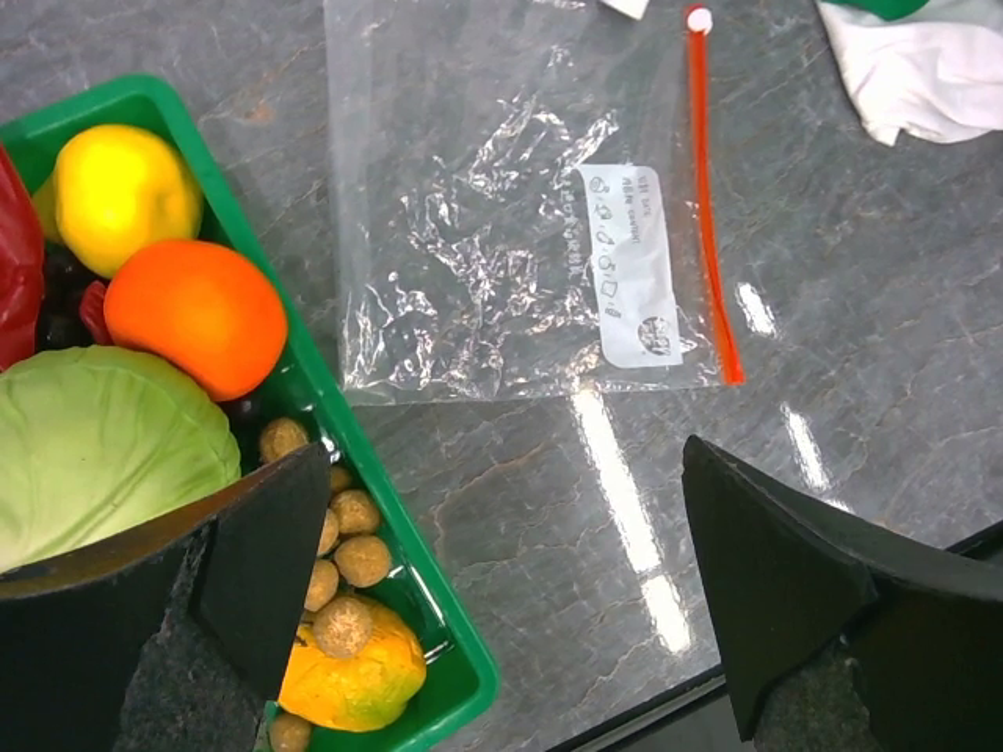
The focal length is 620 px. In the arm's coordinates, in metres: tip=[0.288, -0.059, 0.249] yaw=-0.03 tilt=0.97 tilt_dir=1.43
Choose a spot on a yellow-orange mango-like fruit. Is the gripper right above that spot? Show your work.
Yellow-orange mango-like fruit: pixel (353, 682)
Going straight down, the gripper lands at: (446, 438)
Gap right in the image ≈ -0.049 m
Gap up in the image ≈ -0.121 m
Image right, in the arm's axes = (cos(yaw), sin(yaw)) = (cos(-0.03), sin(-0.03)) = (1.000, -0.030)
Image up, in the arm's axes = (-sin(yaw), cos(yaw)) = (0.030, 1.000)
Move = gap right × image right + gap up × image up = -0.049 × (1.000, -0.030) + (-0.121) × (0.030, 1.000) = (-0.053, -0.120) m
New position = tip + move = (0.288, -0.059) + (-0.053, -0.120) = (0.235, -0.179) m
Distance to move = √((-0.053)² + (-0.120)²) = 0.131 m
Lined up (within 0.02 m)? 0.131 ≥ 0.02, so no
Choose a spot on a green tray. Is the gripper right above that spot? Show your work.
Green tray: pixel (314, 376)
Going straight down, the gripper lands at: (446, 438)
Gap right in the image ≈ -0.071 m
Gap up in the image ≈ 0.033 m
Image right, in the arm's axes = (cos(yaw), sin(yaw)) = (cos(-0.03), sin(-0.03)) = (1.000, -0.030)
Image up, in the arm's axes = (-sin(yaw), cos(yaw)) = (0.030, 1.000)
Move = gap right × image right + gap up × image up = -0.071 × (1.000, -0.030) + 0.033 × (0.030, 1.000) = (-0.070, 0.035) m
New position = tip + move = (0.288, -0.059) + (-0.070, 0.035) = (0.218, -0.024) m
Distance to move = √((-0.070)² + 0.035²) = 0.078 m
Lined up (within 0.02 m)? 0.078 ≥ 0.02, so no
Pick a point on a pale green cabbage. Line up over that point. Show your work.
Pale green cabbage: pixel (94, 447)
Going straight down, the gripper lands at: (446, 438)
Gap right in the image ≈ -0.134 m
Gap up in the image ≈ 0.000 m
Image right, in the arm's axes = (cos(yaw), sin(yaw)) = (cos(-0.03), sin(-0.03)) = (1.000, -0.030)
Image up, in the arm's axes = (-sin(yaw), cos(yaw)) = (0.030, 1.000)
Move = gap right × image right + gap up × image up = -0.134 × (1.000, -0.030) + 0.000 × (0.030, 1.000) = (-0.134, 0.004) m
New position = tip + move = (0.288, -0.059) + (-0.134, 0.004) = (0.154, -0.055) m
Distance to move = √((-0.134)² + 0.004²) = 0.134 m
Lined up before moving (within 0.02 m)? 0.134 ≥ 0.02, so no
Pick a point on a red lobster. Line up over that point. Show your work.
Red lobster: pixel (16, 259)
Going straight down, the gripper lands at: (446, 438)
Gap right in the image ≈ -0.201 m
Gap up in the image ≈ 0.083 m
Image right, in the arm's axes = (cos(yaw), sin(yaw)) = (cos(-0.03), sin(-0.03)) = (1.000, -0.030)
Image up, in the arm's axes = (-sin(yaw), cos(yaw)) = (0.030, 1.000)
Move = gap right × image right + gap up × image up = -0.201 × (1.000, -0.030) + 0.083 × (0.030, 1.000) = (-0.199, 0.089) m
New position = tip + move = (0.288, -0.059) + (-0.199, 0.089) = (0.089, 0.030) m
Distance to move = √((-0.199)² + 0.089²) = 0.218 m
Lined up before moving (within 0.02 m)? 0.218 ≥ 0.02, so no
